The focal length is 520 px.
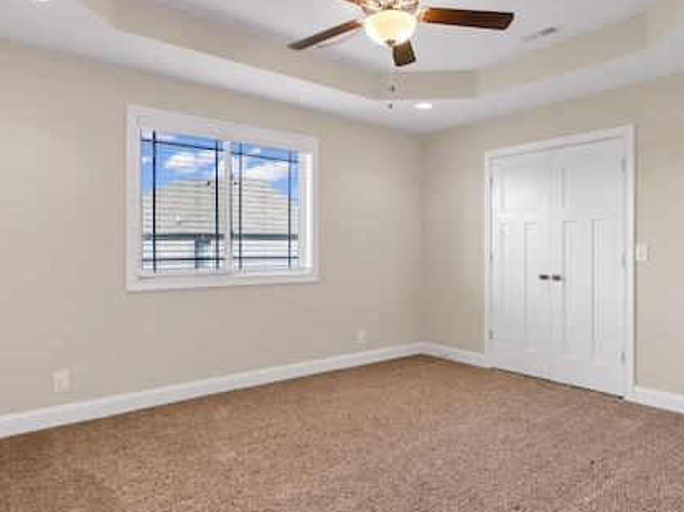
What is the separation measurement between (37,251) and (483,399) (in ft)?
11.0

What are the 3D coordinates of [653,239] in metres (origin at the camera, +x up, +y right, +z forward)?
(0.13, 2.37, 3.79)

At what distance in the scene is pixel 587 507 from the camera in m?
2.33

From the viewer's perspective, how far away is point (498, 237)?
16.3 ft

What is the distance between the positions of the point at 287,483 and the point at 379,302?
2.87m

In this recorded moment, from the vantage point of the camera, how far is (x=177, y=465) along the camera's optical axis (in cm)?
289

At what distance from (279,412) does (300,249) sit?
163 centimetres

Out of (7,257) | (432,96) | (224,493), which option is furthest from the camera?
(432,96)

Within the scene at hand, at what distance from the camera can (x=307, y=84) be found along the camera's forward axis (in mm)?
4034

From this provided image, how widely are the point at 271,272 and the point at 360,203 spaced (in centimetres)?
119

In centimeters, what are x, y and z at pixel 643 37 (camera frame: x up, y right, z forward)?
(143, 197, 323)

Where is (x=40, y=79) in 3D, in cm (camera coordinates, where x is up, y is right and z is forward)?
(115, -195, 341)

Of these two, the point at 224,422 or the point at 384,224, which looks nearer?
the point at 224,422

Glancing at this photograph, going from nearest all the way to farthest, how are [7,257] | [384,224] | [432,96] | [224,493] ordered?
1. [224,493]
2. [7,257]
3. [432,96]
4. [384,224]

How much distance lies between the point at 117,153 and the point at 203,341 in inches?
61.5

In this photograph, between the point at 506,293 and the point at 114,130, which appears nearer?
the point at 114,130

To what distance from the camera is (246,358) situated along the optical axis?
4.43 metres

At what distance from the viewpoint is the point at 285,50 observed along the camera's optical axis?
12.6ft

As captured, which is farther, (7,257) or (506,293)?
(506,293)

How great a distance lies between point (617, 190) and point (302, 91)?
267cm

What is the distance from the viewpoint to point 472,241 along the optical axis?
17.1 feet

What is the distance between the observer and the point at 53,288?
3.50 meters

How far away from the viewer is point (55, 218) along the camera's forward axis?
11.5 ft
